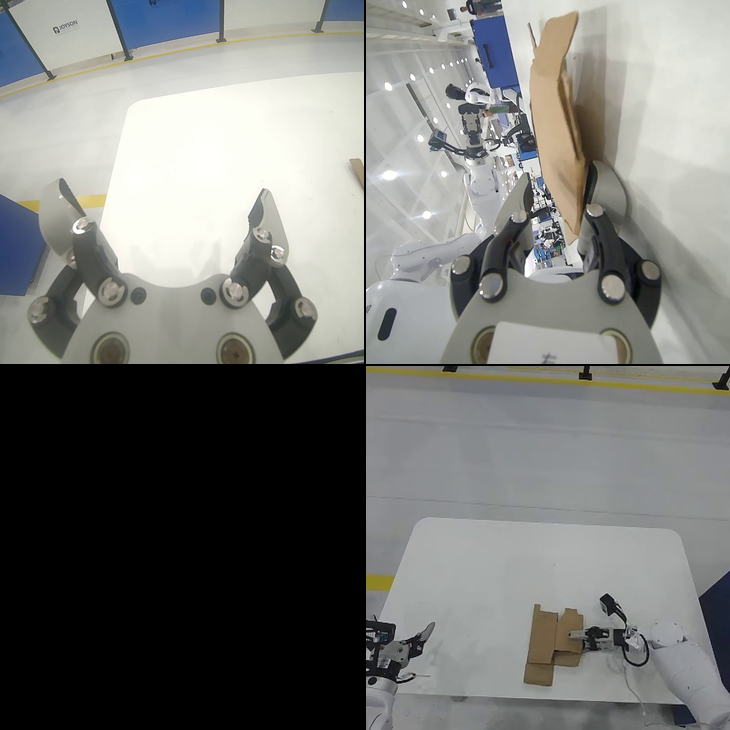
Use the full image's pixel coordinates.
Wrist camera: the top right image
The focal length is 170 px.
Work out how far point x=411, y=316 is from the camera's viewpoint.
Answer: 38.0 centimetres
Which is further into the scene, point x=637, y=210 or point x=709, y=230?
Answer: point x=637, y=210
Depth estimate for point x=405, y=220, please.
Answer: 433.5 centimetres
Would you say point x=397, y=293 sits under 100 centimetres away from the camera?
Answer: yes
I'd like to know the distance between point x=397, y=293 and point x=637, y=210.
Answer: 59.8 centimetres
How much more depth does point x=459, y=72 have than point x=670, y=102?
Answer: 613.7 centimetres
Please compute the straight-line distance between point x=670, y=102 and point x=405, y=220.
Answer: 581.4 centimetres
Tell me the distance between point x=709, y=230 and point x=411, y=316.
Answer: 58.5 centimetres
